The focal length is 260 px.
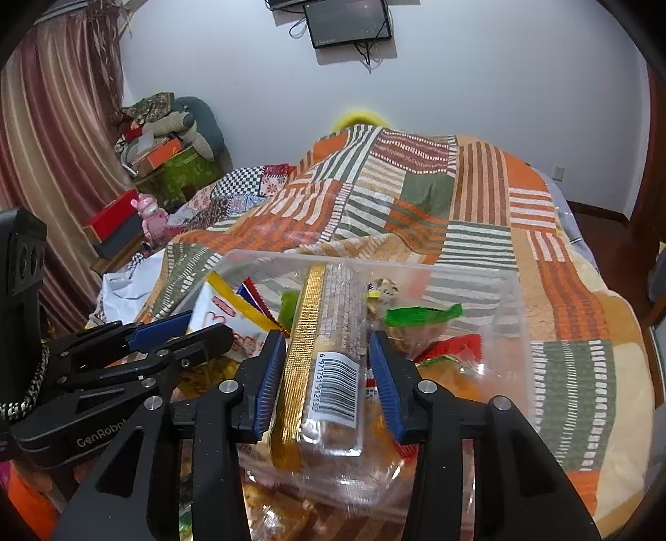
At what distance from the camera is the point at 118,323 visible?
140 millimetres

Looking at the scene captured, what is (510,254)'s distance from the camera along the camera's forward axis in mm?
323

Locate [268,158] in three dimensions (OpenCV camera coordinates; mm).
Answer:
(-368, -758, 1512)

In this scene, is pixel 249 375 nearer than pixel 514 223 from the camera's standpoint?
Yes

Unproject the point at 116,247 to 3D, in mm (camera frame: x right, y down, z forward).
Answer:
(-865, -118, 802)

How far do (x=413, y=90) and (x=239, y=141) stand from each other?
3.618 ft

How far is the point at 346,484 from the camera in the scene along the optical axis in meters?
0.079

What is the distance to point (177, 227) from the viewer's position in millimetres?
859

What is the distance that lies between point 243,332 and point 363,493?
11.7 cm

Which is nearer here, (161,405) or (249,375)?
(161,405)

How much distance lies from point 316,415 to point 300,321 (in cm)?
5.2

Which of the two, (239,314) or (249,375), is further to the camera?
(239,314)

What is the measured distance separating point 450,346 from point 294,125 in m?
1.506

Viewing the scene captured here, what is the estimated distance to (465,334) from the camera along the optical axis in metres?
0.175

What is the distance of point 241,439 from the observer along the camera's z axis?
0.203 feet

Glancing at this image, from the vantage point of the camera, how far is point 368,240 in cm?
36.5

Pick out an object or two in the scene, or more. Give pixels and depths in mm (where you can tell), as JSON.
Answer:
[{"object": "biscuit pack", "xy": [329, 354], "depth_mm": 110}, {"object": "curtain", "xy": [50, 145]}]

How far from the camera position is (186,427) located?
0.199 feet
